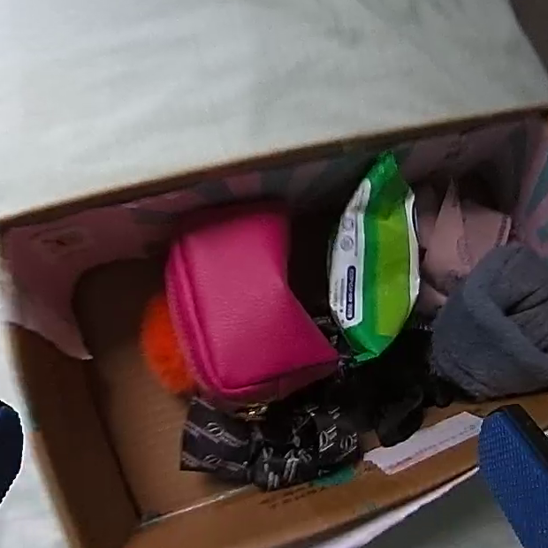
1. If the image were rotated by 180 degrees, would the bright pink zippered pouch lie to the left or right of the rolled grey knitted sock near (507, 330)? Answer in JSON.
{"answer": "right"}
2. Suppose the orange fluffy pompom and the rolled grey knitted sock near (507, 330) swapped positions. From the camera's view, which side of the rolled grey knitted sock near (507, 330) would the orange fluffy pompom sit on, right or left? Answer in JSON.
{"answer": "right"}
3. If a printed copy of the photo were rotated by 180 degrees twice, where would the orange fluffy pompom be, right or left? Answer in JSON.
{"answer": "left"}
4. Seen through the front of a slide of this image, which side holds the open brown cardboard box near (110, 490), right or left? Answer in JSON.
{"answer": "left"}
